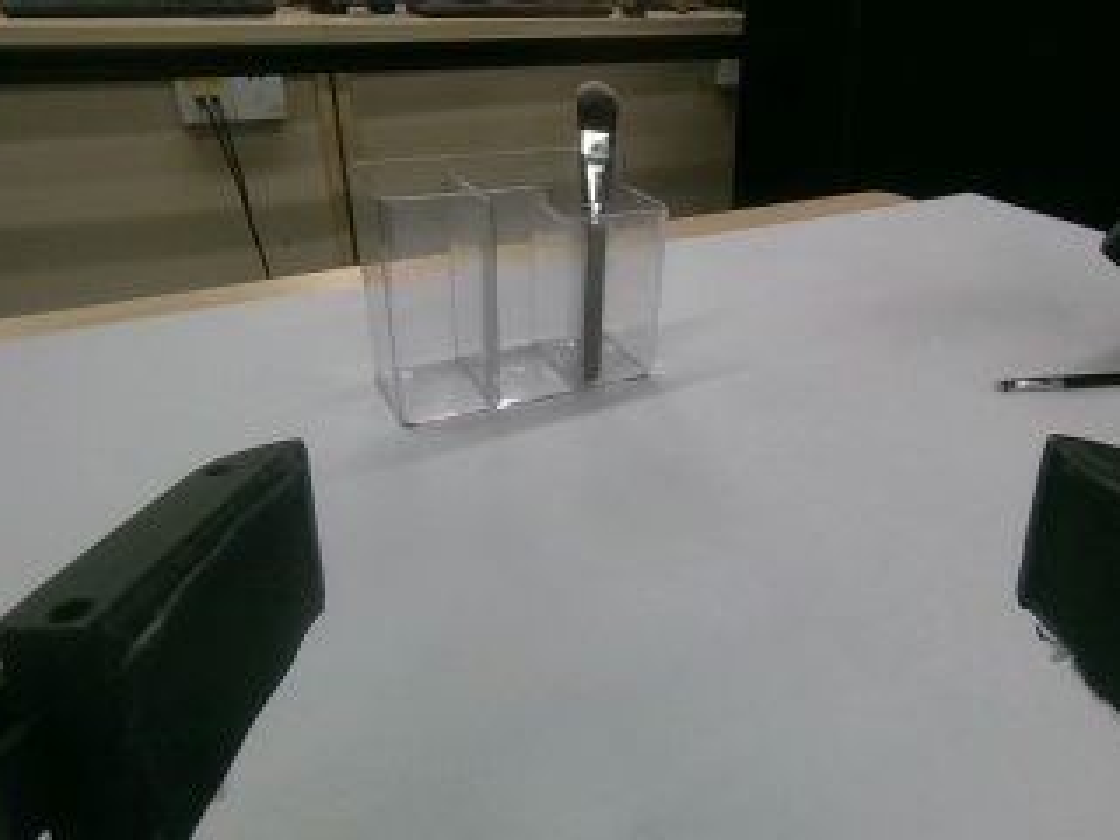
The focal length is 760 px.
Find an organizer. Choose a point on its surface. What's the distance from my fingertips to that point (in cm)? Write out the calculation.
Where the fingertips would meet: pixel (661, 470), depth ≈ 11.4 cm
Organizer: pixel (467, 222), depth ≈ 29.6 cm
Ahead = object depth - fingertip depth = 29.6 - 11.4 = 18.2 cm
Right of the fingertips ≈ -6.0 cm
Down from the fingertips ≈ -8.5 cm
Distance = √(ahead² + right² + down²) = √(18.2² + (-6.0)² + (-8.5)²) = 21.0 cm
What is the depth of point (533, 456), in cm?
31.7
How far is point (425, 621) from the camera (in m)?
0.237
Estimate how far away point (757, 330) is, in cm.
43.2
